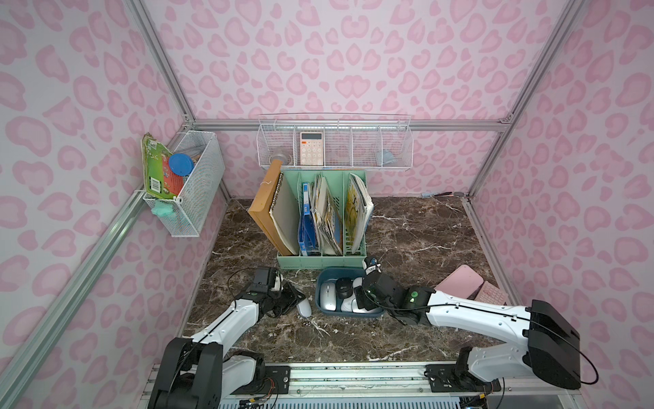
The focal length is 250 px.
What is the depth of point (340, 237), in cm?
97.2
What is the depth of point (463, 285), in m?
0.918
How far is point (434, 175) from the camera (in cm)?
118.3
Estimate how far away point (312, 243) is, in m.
1.004
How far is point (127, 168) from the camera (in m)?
0.693
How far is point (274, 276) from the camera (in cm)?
73.9
